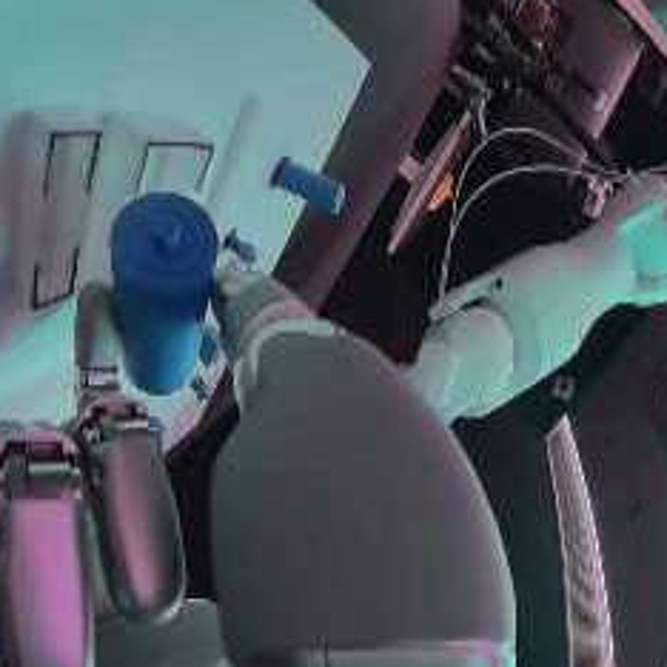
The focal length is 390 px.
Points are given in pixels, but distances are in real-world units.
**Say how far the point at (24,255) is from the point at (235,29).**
About 11.5 cm.

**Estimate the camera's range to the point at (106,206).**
It's about 11.4 cm away.

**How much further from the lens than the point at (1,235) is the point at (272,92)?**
Close to 10.8 cm.

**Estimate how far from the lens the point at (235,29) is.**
Somewhere near 14.5 cm.

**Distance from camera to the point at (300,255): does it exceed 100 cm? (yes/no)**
No.

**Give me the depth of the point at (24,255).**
9.8 cm.

